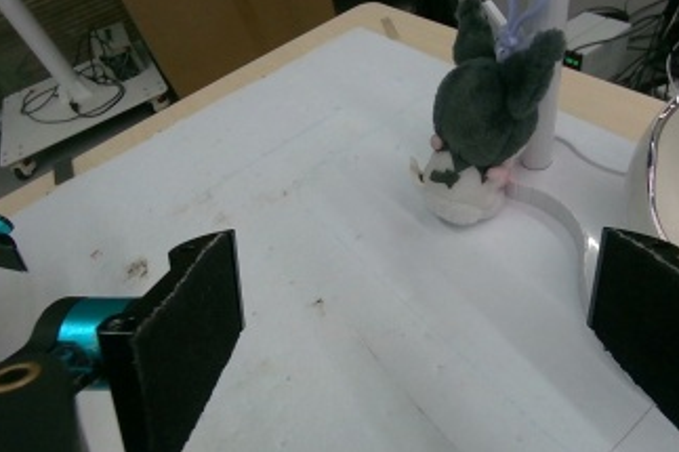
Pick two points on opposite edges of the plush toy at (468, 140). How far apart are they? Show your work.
Physical span ≈ 10.2 cm
Edges: (441, 216), (502, 52)
Span in the image = sqrt((502 - 441)^2 + (216 - 52)^2) = 175 px
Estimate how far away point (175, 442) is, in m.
0.07
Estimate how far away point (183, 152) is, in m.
0.44
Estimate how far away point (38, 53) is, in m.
1.77
